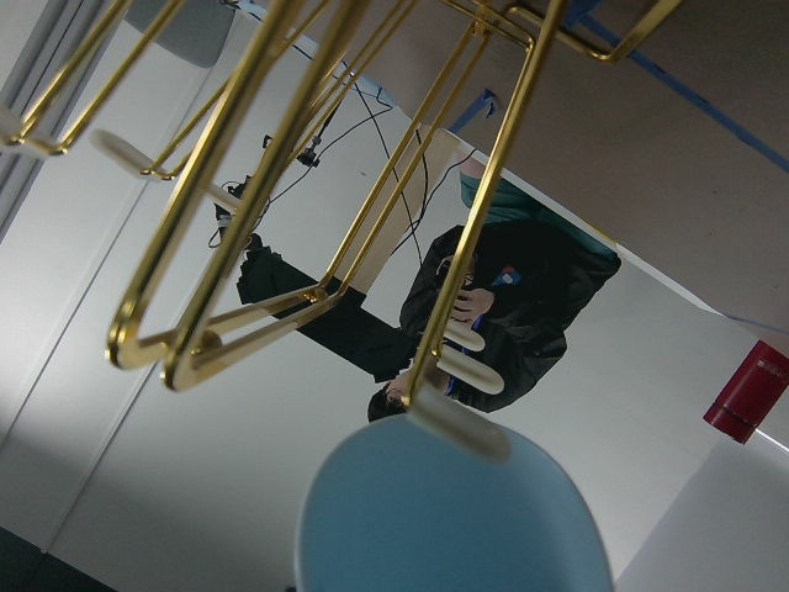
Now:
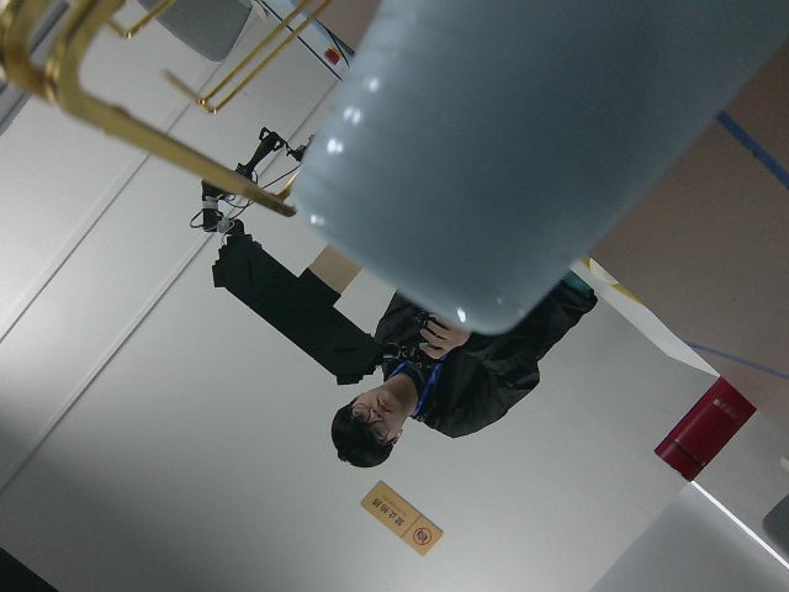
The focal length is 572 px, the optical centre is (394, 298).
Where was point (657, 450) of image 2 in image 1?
[706, 417]
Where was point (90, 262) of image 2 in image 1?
[114, 285]
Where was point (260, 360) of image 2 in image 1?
[293, 358]
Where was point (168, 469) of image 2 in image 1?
[219, 474]
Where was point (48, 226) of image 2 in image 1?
[68, 256]
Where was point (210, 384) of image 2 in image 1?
[247, 387]
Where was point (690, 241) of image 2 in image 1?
[727, 236]
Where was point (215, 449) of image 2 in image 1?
[261, 449]
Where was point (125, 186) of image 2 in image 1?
[135, 206]
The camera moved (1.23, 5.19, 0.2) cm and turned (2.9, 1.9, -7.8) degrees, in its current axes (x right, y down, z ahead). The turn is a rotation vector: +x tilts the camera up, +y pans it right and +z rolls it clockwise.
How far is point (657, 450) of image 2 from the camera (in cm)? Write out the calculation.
Same point in image 1: (706, 417)
Lens distortion: small
Without the rotation = (706, 417) rotated by (-2.9, -1.9, 7.8) degrees = (665, 485)
Disparity in y = 485 − 450 = 35 px
Pixels from centre = 485 − 298 = 187 px
Depth = (focal length × move down − pixels from centre × move ahead) ÷ disparity = (572 × 5.19 − 187 × 0.2) ÷ 35 = (2968.68 − 37.4) ÷ 35 = 2931.28 ÷ 35 = 83.8 cm
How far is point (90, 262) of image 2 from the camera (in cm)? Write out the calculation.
Same point in image 1: (114, 285)
Lens distortion: small
Without the rotation = (114, 285) rotated by (-2.9, -1.9, 7.8) degrees = (93, 274)
Disparity in y = 274 − 262 = 12 px
Pixels from centre = 274 − 298 = -24 px
Depth = (focal length × move down − pixels from centre × move ahead) ÷ disparity = (572 × 5.19 − (-24) × 0.2) ÷ 12 = (2968.68 − (-4.8)) ÷ 12 = 2973.48 ÷ 12 = 247.8 cm
